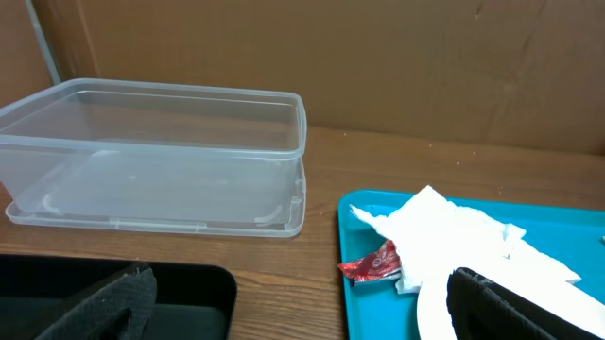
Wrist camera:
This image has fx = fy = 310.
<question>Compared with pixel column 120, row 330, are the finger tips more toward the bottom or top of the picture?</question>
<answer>top</answer>
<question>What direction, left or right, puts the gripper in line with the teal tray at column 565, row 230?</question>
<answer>right</answer>
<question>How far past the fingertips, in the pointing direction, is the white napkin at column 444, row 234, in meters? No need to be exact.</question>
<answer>0.20 meters</answer>
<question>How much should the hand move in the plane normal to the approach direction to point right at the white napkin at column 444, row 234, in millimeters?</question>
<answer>153 millimeters to the right and 137 millimeters down</answer>
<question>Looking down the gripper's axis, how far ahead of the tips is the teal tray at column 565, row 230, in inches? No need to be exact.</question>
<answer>10 inches</answer>
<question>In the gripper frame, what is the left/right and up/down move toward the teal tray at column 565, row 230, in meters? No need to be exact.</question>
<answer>0.33 meters to the right and 0.17 meters down</answer>
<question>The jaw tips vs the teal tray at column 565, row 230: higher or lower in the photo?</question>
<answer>lower</answer>
